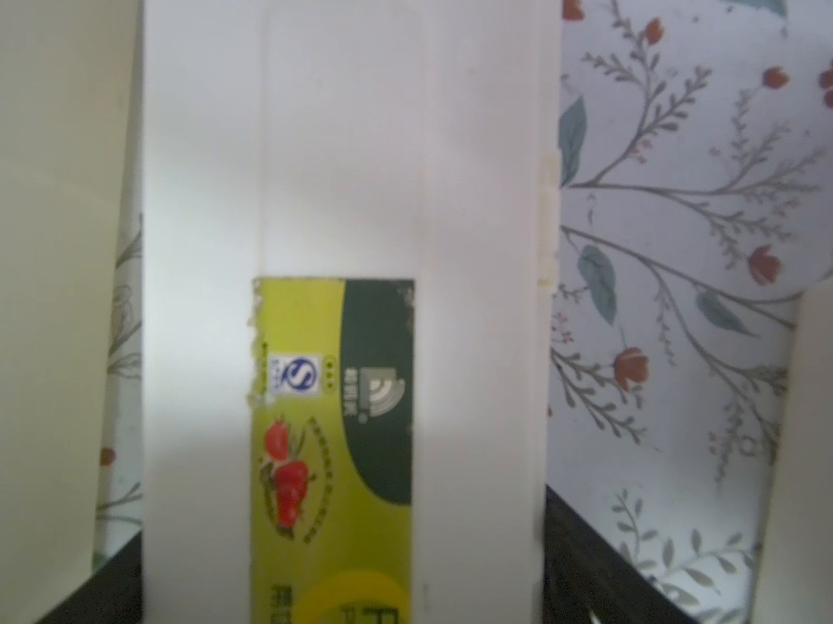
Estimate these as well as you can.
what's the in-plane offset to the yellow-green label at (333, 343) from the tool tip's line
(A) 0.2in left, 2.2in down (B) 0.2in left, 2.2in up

(B)

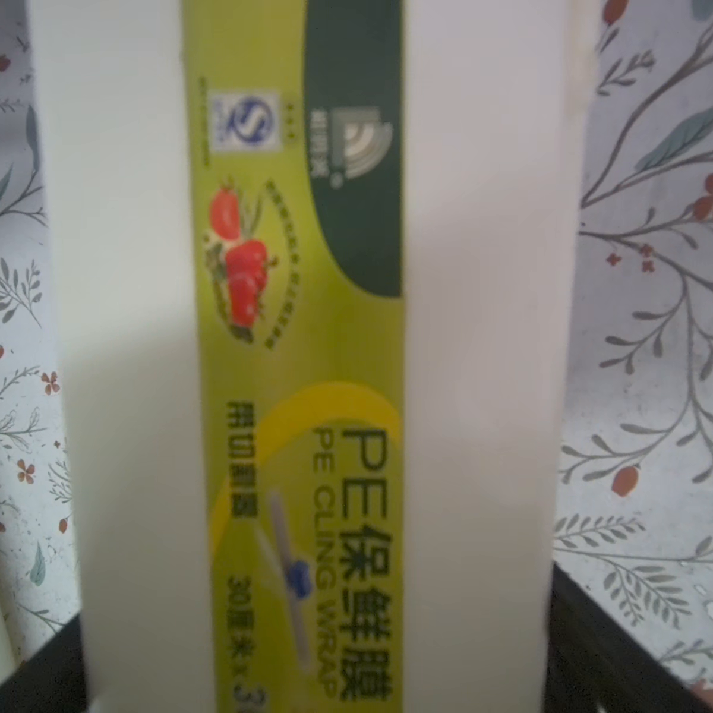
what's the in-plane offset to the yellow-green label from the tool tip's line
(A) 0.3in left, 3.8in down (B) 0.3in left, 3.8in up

(B)

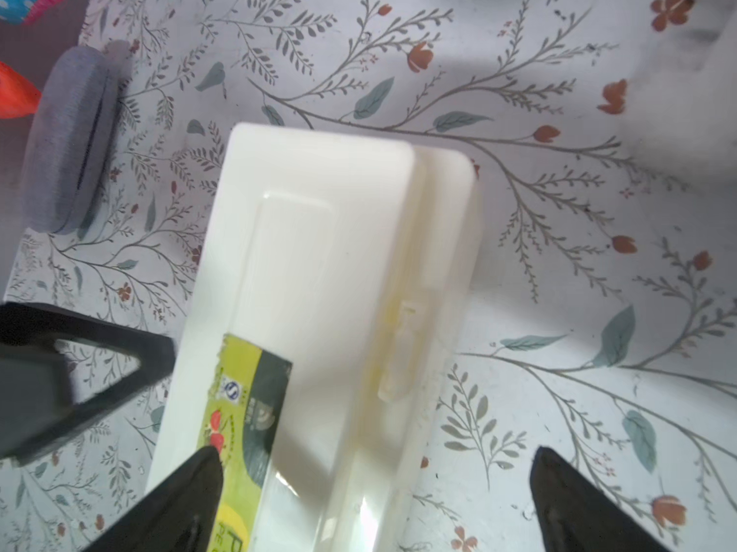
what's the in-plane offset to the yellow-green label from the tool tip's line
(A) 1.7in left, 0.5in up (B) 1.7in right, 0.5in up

(A)

